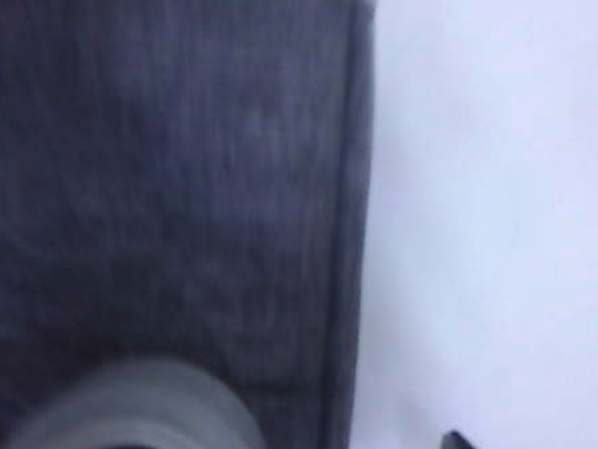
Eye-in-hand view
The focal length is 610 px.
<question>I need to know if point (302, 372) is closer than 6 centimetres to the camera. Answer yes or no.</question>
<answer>No</answer>
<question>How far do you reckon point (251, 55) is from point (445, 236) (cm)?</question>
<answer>6.4 centimetres</answer>
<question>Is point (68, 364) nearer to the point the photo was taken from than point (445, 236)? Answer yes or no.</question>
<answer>Yes</answer>
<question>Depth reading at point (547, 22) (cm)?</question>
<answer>15.1 centimetres</answer>
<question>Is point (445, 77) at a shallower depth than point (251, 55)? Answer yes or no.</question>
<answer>No</answer>
